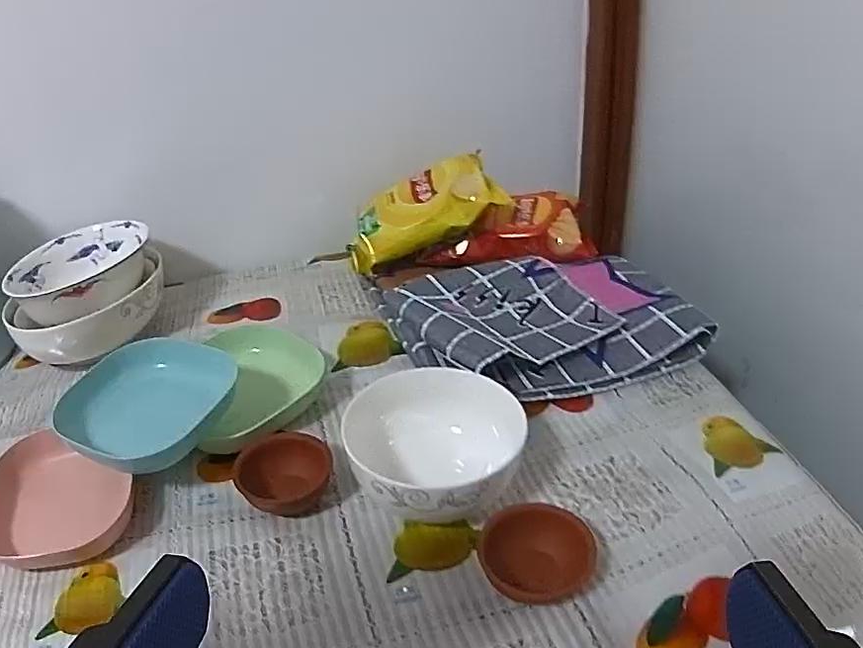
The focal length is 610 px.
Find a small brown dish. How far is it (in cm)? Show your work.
Pixel: (535, 551)
Opposite edges: (480, 540), (593, 568)
Apparent size = √((593 − 480)² + (568 − 540)²) = 116 px
True size ≈ 7.0 cm
Distance = focal length × true size ÷ apparent size = 610 × 7.0 ÷ 116 = 36.8 cm
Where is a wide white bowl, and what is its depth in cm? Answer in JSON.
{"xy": [96, 283], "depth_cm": 50.5}
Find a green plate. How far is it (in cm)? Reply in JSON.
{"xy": [283, 372], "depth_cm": 53.1}
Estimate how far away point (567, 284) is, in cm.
58.3
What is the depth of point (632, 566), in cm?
37.0
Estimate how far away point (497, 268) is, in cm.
59.3
